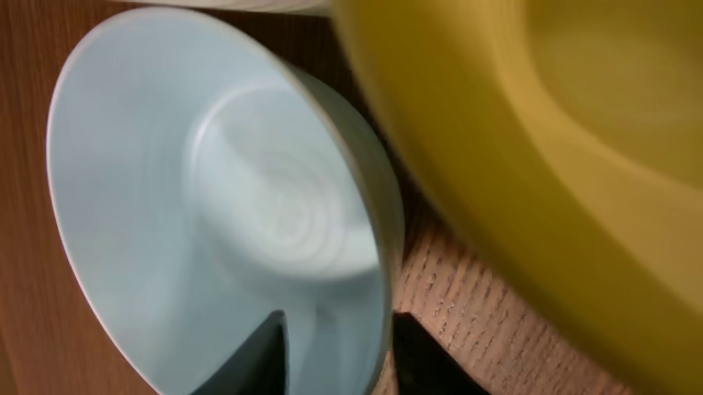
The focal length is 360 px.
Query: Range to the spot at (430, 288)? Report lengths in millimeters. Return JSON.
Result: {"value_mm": 119}
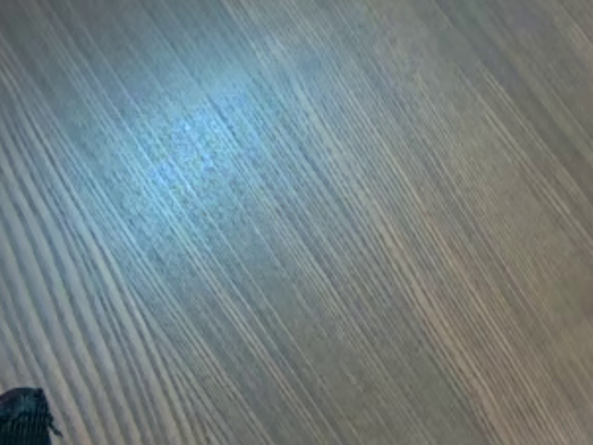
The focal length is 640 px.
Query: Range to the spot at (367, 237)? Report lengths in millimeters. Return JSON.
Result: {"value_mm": 348}
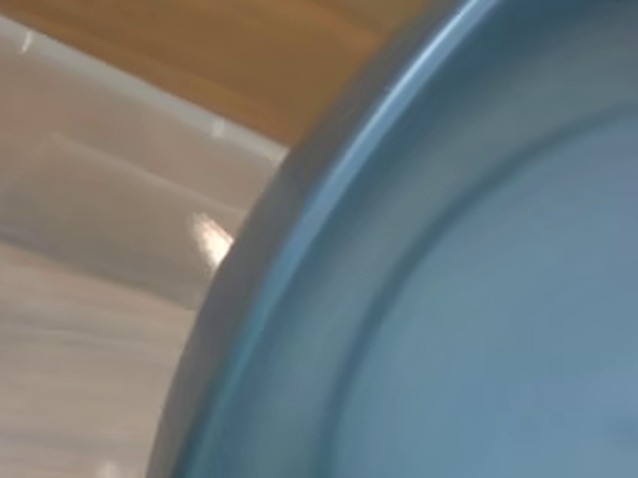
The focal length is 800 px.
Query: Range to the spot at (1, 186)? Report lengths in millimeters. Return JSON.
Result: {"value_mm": 347}
